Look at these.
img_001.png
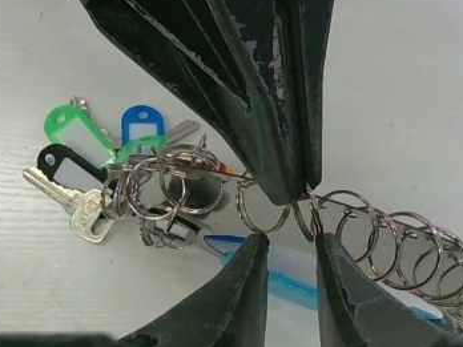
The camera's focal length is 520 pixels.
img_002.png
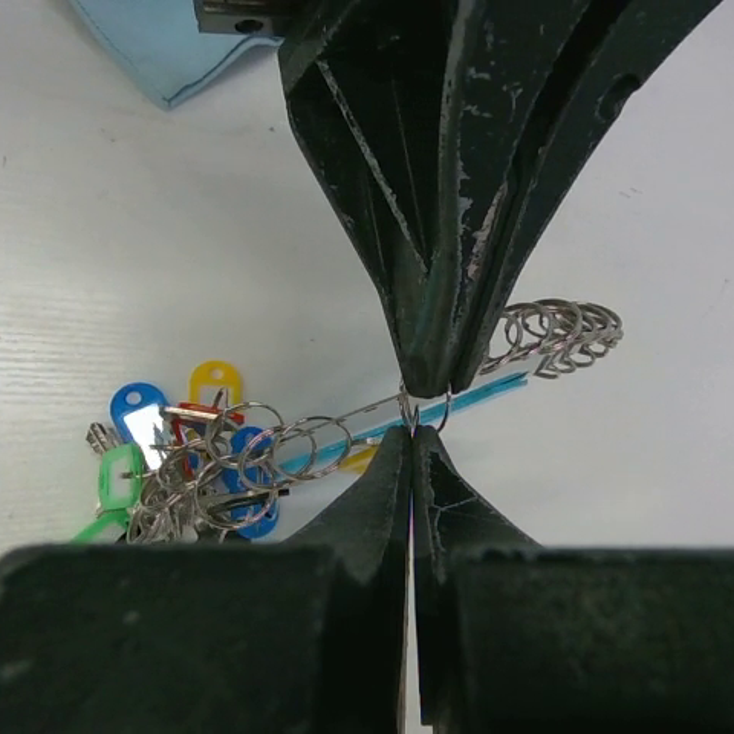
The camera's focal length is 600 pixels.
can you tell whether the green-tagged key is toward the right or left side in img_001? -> left
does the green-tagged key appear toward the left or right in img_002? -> left
